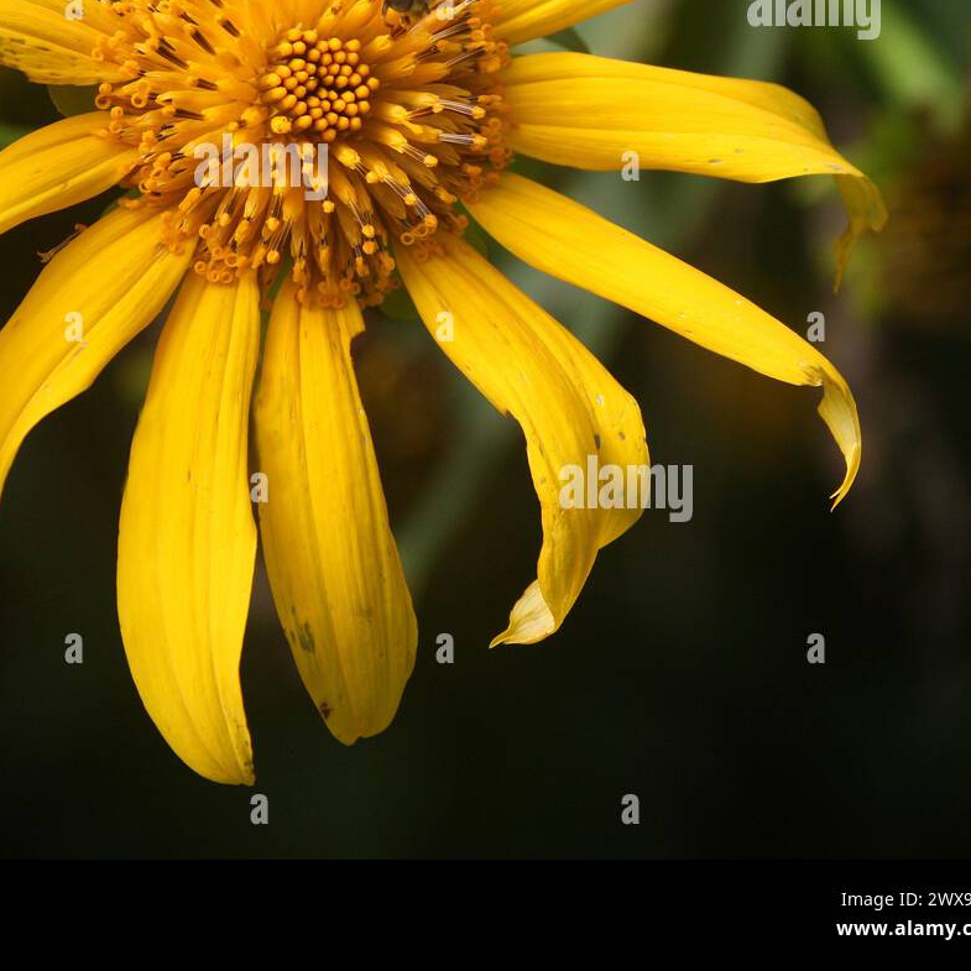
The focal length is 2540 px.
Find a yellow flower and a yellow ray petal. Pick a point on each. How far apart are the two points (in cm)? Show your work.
Yellow flower: at (293, 81), depth ~ 21.0 cm
Yellow ray petal: at (194, 530), depth ~ 20.5 cm
Offset in the image plane ~ 3.7 cm
Depth offset = 21.0 - 20.5 = 0.5 cm
Distance = sqrt(offset in the image plane**2 + depth offset**2) = sqrt(3.7**2 + 0.5**2) = 3.7 cm
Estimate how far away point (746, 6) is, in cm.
28.6
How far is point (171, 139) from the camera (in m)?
0.210
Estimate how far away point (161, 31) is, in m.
0.211
